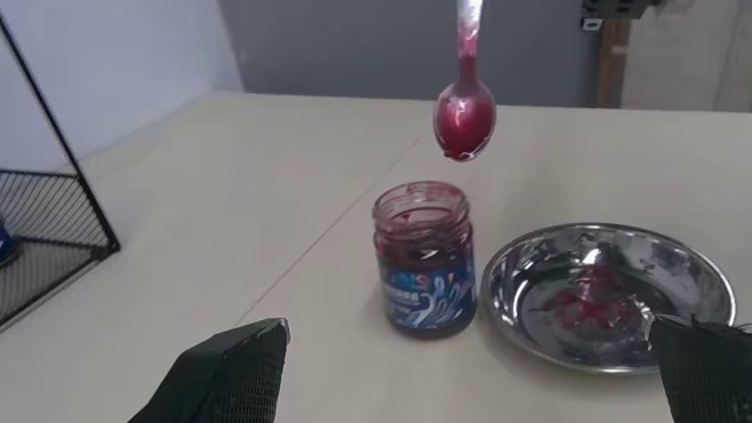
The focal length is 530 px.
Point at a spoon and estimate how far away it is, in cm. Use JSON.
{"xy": [463, 119], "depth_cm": 22.1}
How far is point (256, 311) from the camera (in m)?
0.366
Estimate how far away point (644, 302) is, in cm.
32.3
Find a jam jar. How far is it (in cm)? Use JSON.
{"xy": [422, 238], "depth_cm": 28.0}
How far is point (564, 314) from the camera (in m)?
0.322
